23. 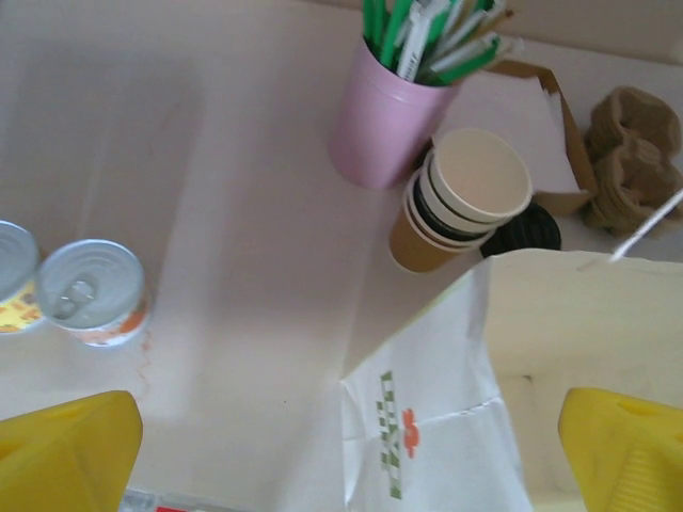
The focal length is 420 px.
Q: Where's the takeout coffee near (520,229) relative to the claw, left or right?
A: Right.
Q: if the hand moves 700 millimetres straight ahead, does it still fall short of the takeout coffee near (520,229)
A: No.
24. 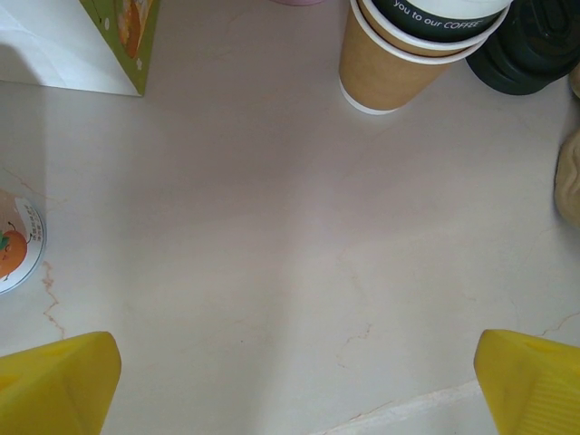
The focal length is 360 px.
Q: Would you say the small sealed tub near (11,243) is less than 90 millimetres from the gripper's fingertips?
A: No.
